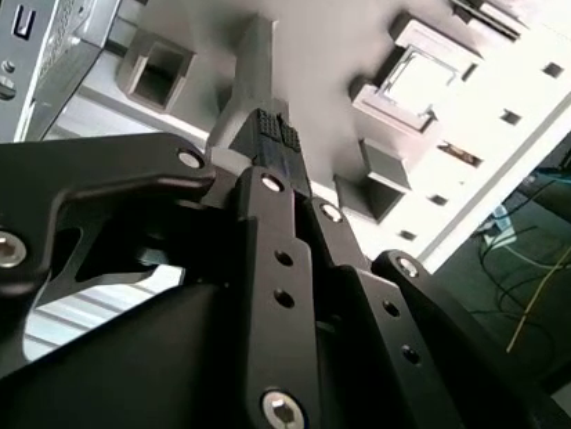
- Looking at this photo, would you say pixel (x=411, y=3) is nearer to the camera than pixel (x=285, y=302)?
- nope
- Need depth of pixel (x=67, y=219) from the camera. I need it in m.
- 0.09 meters
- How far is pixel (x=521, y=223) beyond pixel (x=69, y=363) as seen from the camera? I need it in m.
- 1.42 meters
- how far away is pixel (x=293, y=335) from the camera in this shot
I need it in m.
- 0.08 meters
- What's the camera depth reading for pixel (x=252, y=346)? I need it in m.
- 0.07 meters
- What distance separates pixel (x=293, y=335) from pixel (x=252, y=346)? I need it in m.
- 0.01 meters
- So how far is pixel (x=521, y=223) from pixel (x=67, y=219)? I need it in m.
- 1.54 meters
